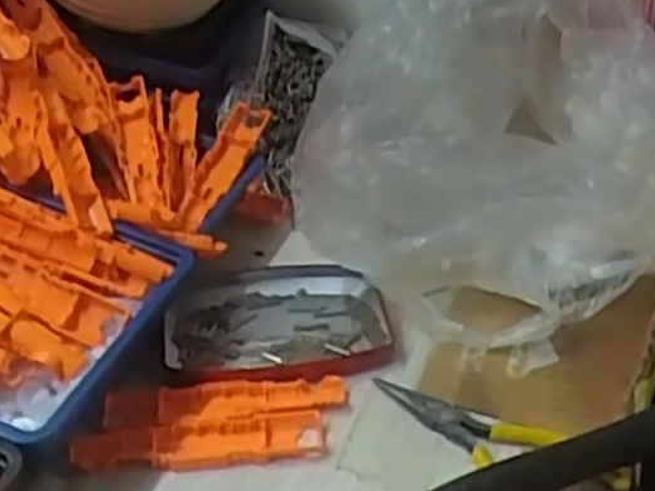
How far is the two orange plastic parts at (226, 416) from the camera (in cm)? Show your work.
Edge pixels: (70, 445), (325, 422)
True span ≈ 12.6 cm
Span in pixels = √((325 − 70)² + (445 − 422)²) = 256 px
Focal length ≈ 920 px
Distance = focal length × true span / span in pixels = 920 × 12.6 / 256 = 45.3 cm
